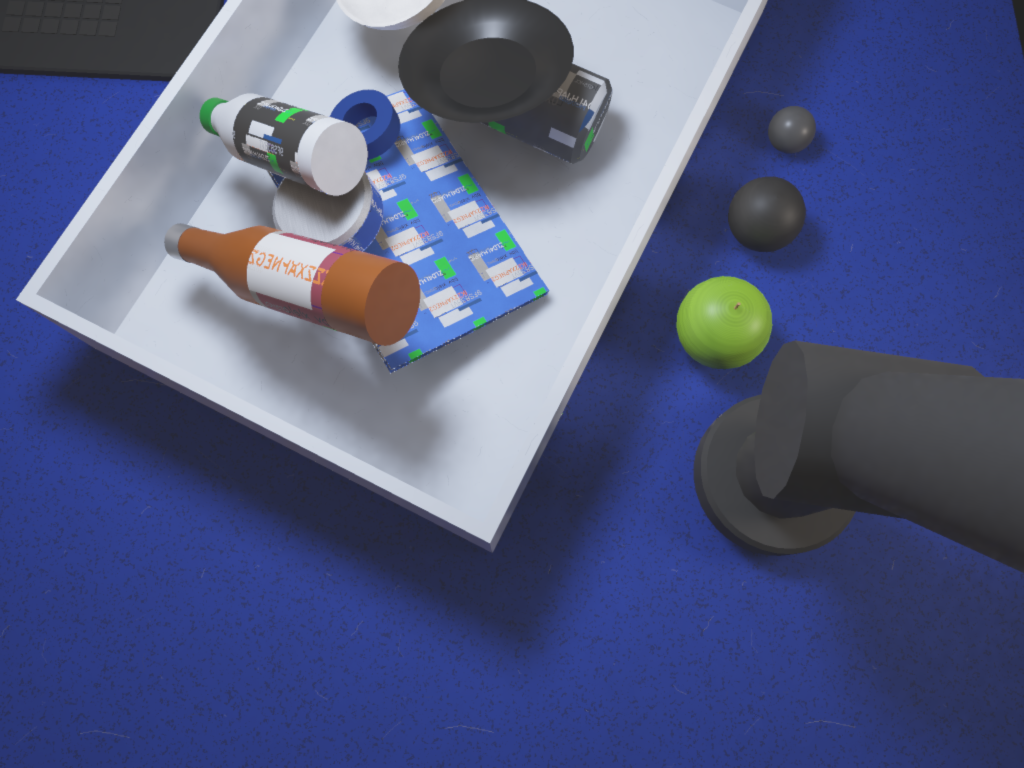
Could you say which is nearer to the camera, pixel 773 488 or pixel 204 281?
pixel 773 488

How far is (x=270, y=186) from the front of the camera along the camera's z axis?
76.5cm

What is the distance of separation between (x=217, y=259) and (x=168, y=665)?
0.329 meters

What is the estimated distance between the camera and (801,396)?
18.81 inches

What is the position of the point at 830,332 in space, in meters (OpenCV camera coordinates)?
(0.289, -0.047, 0.735)

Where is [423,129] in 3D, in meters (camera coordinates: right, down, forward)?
(-0.082, -0.235, 0.749)

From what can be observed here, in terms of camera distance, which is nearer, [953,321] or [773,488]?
[773,488]

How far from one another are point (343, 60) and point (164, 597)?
20.75 inches

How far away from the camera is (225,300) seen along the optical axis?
735 millimetres

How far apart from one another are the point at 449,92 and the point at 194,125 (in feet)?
0.727

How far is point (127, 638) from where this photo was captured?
0.662m

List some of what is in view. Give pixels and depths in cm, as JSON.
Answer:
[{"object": "ball", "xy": [766, 214], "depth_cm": 69.6}, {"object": "bottle", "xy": [289, 141], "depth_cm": 59.2}]

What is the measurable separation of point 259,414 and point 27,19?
52.5cm

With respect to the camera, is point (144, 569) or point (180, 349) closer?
point (144, 569)

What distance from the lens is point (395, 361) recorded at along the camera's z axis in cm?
66.4

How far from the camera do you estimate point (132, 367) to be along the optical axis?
2.355ft

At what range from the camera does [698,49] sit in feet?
2.649

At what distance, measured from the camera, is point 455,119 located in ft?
2.130
